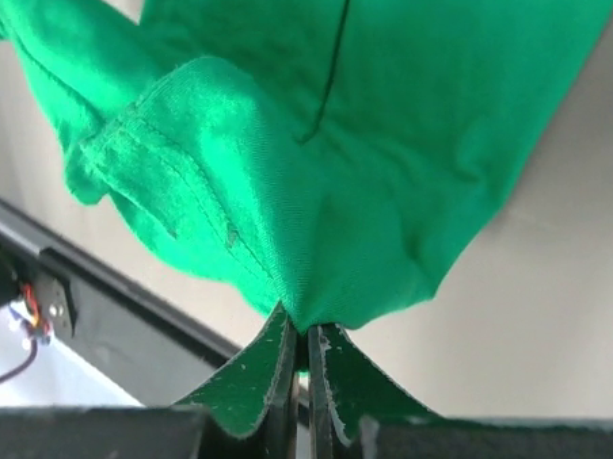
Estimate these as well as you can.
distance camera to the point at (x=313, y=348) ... 10.3 centimetres
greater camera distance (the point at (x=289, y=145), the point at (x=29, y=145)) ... the point at (x=29, y=145)
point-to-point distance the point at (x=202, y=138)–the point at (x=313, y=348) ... 6.7 centimetres
